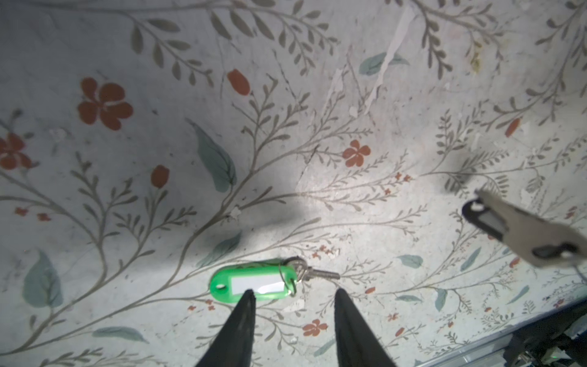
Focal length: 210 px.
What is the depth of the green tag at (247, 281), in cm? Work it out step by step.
True size ~ 4.8 cm
Endpoints: (210, 285), (296, 277)
Size in pixels = sqrt((296 - 210)**2 + (285 - 277)**2) = 86 px
Distance = focal length * true size / size in pixels = 210 * 4.8 / 86 = 11.7 cm
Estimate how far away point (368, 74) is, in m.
0.091
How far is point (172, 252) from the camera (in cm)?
10.2
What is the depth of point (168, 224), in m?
0.096
